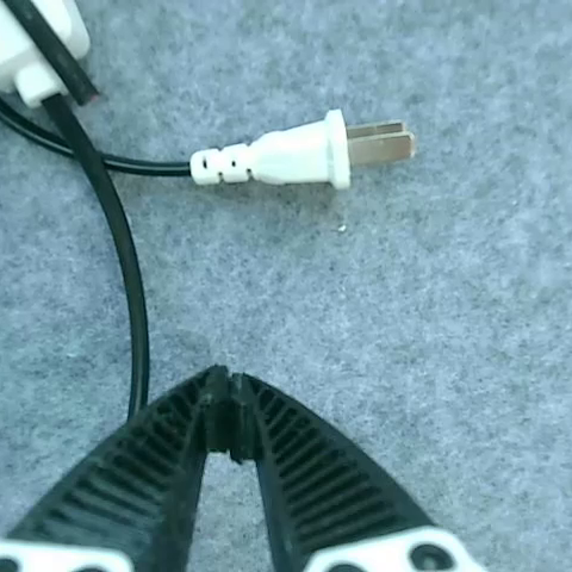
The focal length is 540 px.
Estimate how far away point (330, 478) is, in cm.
9.3
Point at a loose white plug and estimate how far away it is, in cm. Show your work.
Location: (292, 155)
Edge pixels: (226, 146), (414, 151)
Apparent size = √((414 - 226)² + (151 - 146)²) = 188 px
Actual size ≈ 4.7 cm
Distance = focal length · actual size / apparent size = 540 · 4.7 / 188 = 13.5 cm
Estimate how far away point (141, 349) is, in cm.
14.1
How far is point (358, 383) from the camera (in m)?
0.16
